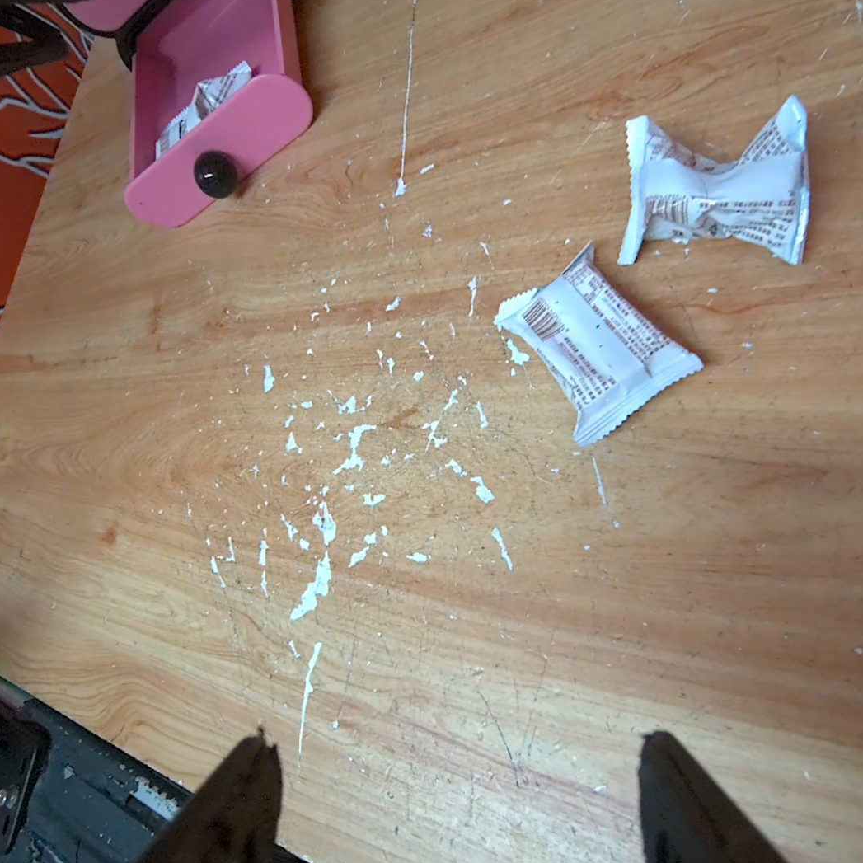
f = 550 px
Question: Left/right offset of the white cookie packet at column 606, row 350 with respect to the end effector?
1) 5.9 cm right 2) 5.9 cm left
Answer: 1

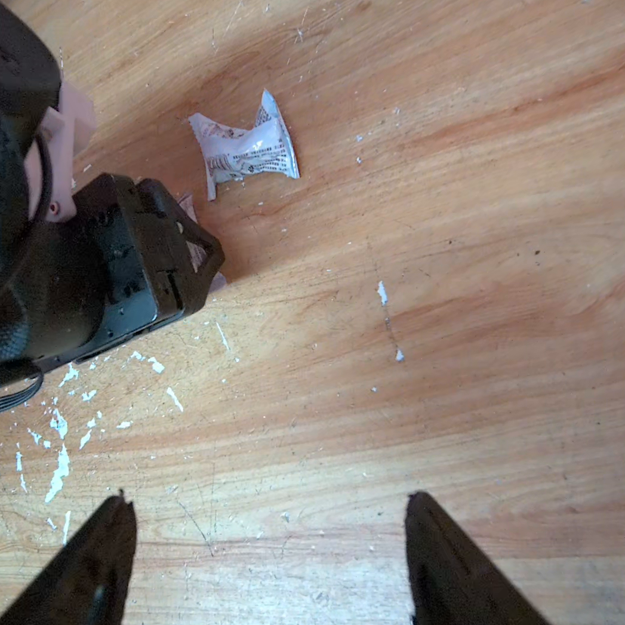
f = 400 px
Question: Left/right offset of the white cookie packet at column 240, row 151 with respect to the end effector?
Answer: 1.9 cm left

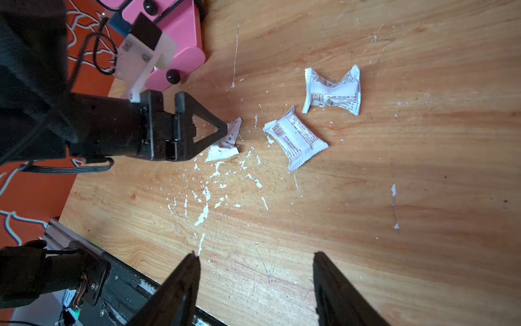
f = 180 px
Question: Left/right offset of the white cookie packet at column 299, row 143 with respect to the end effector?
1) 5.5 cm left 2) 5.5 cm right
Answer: 2

